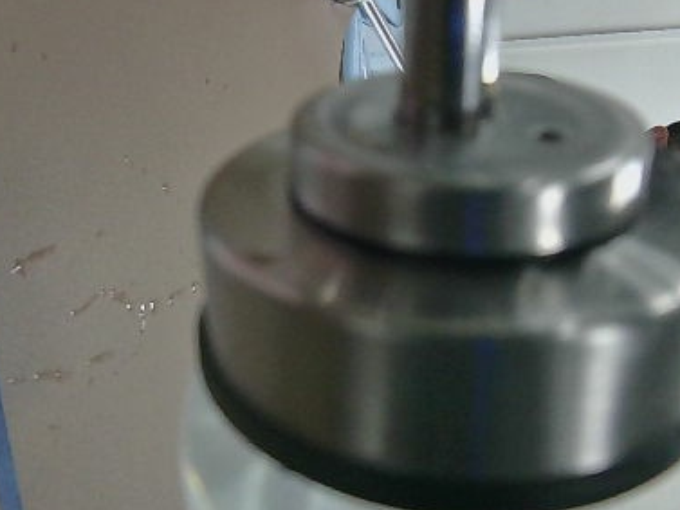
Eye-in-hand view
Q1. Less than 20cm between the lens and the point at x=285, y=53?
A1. No.

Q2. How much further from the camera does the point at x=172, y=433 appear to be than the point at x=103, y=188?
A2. Close to 5.4cm.

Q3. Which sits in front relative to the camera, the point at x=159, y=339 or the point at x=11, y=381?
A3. The point at x=11, y=381 is closest.

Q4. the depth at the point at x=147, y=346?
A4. Somewhere near 37.6cm.

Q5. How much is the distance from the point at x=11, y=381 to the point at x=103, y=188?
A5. Somewhere around 8.9cm.

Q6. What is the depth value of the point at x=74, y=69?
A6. Roughly 32.5cm.

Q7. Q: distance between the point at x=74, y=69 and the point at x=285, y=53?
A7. Estimated: 22.3cm.

